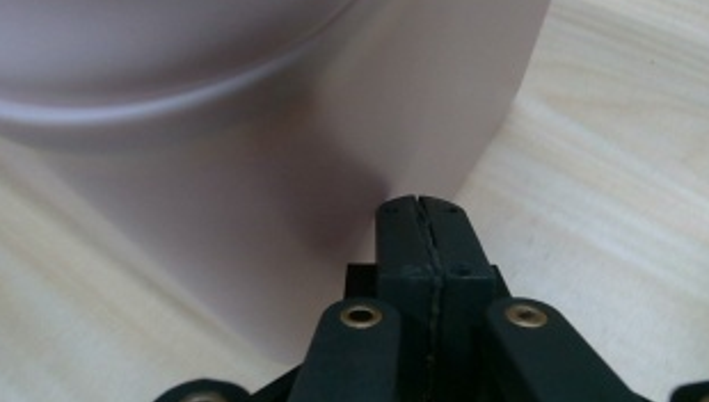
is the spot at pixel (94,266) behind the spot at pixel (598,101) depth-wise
nope

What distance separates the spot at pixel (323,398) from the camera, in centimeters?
5.6cm

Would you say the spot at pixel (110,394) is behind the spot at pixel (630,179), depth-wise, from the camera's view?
nope

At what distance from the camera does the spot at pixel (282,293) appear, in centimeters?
9.9cm

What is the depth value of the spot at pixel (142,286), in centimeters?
17.1cm

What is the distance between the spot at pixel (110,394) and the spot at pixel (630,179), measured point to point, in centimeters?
19.3cm

